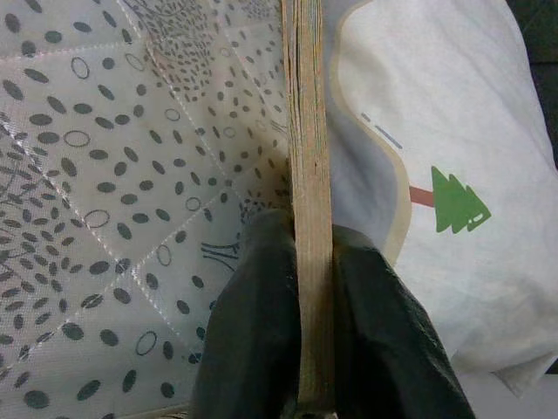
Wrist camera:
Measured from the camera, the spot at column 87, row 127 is 157 millimeters away.
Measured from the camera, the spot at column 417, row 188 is 213 millimeters away.
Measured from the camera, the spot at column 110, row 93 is 170 millimeters away.
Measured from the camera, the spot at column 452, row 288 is 200 millimeters away.
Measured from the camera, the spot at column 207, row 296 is 181 millimeters away.
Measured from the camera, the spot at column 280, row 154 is 272 millimeters away.
